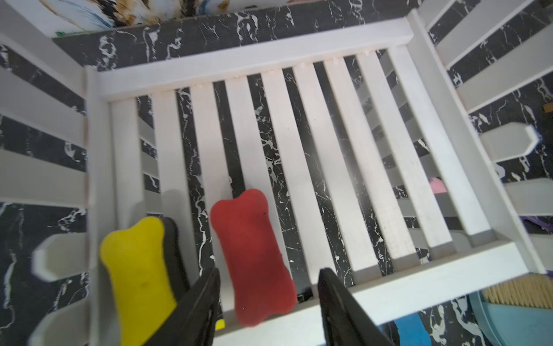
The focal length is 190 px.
camera to the surface at (306, 96) distance pls
Roughly is fine. Reply in plain English.
Measured from the camera, the surface at (306, 96) is 16 centimeters away.
depth from camera for the surface at (54, 229)
Roughly is fine. Reply in plain English.
The estimated depth of the surface at (54, 229) from the camera is 26 centimeters.
I'm trying to tell which is farther from the camera, the surface at (314, 16) or the surface at (142, 161). Reply in plain English.
Of the surface at (314, 16) and the surface at (142, 161), the one with the larger depth is the surface at (314, 16).
Determine whether the surface at (142, 56) is positioned at a distance of less than 20 centimeters from the camera.
No
Distance of the surface at (144, 225) from camera < 20 centimeters?
Yes
What's the as-the-crow-flies distance from the surface at (142, 56) to the surface at (314, 16)? Roughly is fine. Reply in plain English.
The surface at (142, 56) and the surface at (314, 16) are 30 centimeters apart.
Say the depth of the surface at (126, 332). Roughly is fine. Reply in plain English.
The surface at (126, 332) lies at roughly 10 centimeters from the camera.
Measure the straight-line distance from the surface at (54, 229) to the surface at (306, 96). Roughly is fine. Reply in plain English.
Taking depth into account, the surface at (54, 229) and the surface at (306, 96) are 36 centimeters apart.
